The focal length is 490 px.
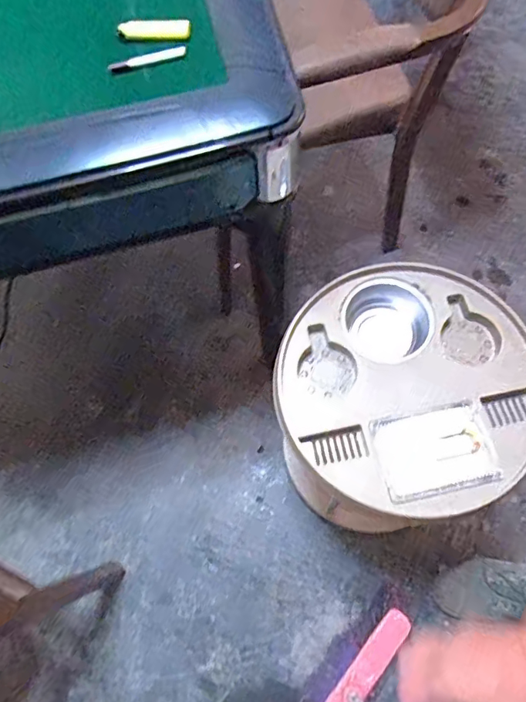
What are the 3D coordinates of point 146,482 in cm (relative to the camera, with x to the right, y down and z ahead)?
(-27.3, 30.7, 115.2)

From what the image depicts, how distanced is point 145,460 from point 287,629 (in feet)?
1.575

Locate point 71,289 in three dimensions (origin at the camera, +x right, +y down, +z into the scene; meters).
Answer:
(-0.469, -0.150, 1.207)

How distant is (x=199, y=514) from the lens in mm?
1117

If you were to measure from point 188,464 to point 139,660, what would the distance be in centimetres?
40.4

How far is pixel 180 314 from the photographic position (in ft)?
4.208

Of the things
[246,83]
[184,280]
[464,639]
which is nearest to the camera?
[464,639]

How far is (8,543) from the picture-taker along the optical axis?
110.9 cm

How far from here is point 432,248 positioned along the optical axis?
136.7 cm

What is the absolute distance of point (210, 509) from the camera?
3.675ft

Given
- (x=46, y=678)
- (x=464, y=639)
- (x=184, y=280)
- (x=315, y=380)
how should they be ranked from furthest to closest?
(x=184, y=280) → (x=46, y=678) → (x=315, y=380) → (x=464, y=639)

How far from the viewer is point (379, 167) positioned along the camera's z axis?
4.563ft

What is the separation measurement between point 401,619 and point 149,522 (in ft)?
1.850

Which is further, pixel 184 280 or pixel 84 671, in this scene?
pixel 184 280

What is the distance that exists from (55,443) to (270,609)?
63.0cm

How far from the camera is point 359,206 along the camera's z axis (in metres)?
1.397

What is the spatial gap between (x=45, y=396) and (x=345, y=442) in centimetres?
84.8

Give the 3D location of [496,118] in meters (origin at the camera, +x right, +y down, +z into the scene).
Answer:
(0.725, -0.723, 1.534)

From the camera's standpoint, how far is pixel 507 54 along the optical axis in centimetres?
165.8

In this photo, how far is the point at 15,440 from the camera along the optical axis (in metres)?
1.208

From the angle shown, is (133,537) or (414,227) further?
(414,227)

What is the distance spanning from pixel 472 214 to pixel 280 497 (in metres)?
0.949

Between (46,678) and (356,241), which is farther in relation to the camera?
(356,241)
